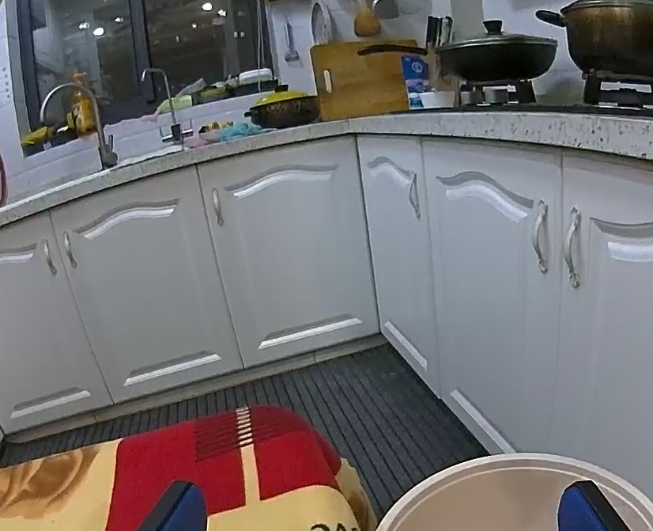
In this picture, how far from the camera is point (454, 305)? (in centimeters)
100.6 centimeters, roughly.
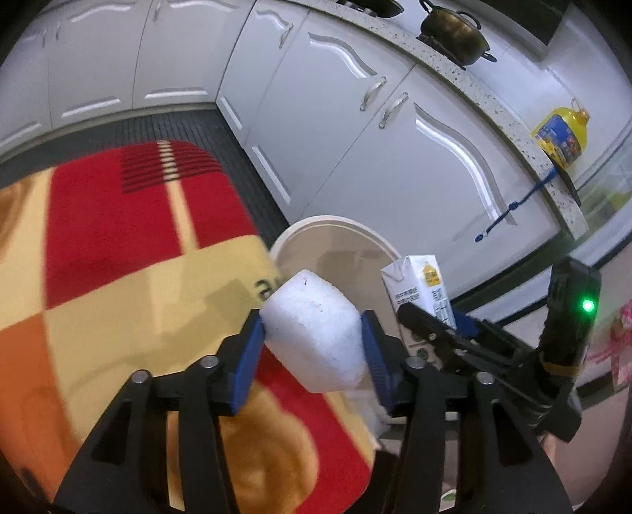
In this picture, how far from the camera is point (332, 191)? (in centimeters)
65.9 centimeters, roughly.
